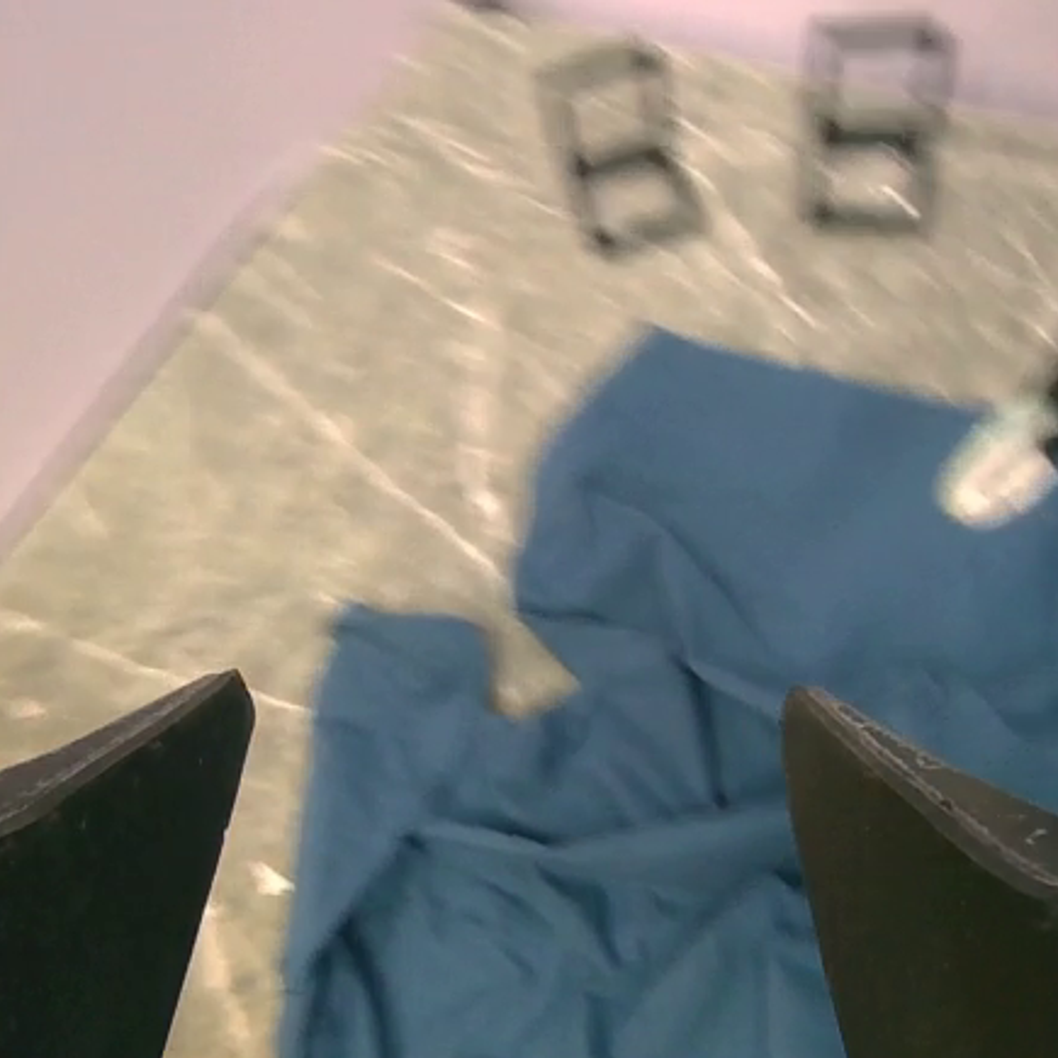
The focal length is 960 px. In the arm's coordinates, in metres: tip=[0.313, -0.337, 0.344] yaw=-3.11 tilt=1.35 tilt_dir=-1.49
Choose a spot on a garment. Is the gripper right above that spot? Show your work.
Garment: pixel (555, 947)
Going straight down, the gripper lands at: (674, 940)
Error right in the image: about -0.054 m
Error up in the image: about -0.002 m
Image right, in the arm's axes = (cos(yaw), sin(yaw)) = (cos(-3.11), sin(-3.11)) = (-1.000, -0.032)
Image up, in the arm's axes = (-sin(yaw), cos(yaw)) = (0.032, -1.000)
Move = error right * image right + error up * image up = -0.054 * (-1.000, -0.032) + (-0.002) * (0.032, -1.000) = (0.054, 0.004) m
Target = tip + move = (0.313, -0.337) + (0.054, 0.004) = (0.367, -0.333) m
Distance to move = sqrt(0.054^2 + 0.004^2) = 0.054 m
Lined up (within 0.02 m)? 0.054 >= 0.02, so no
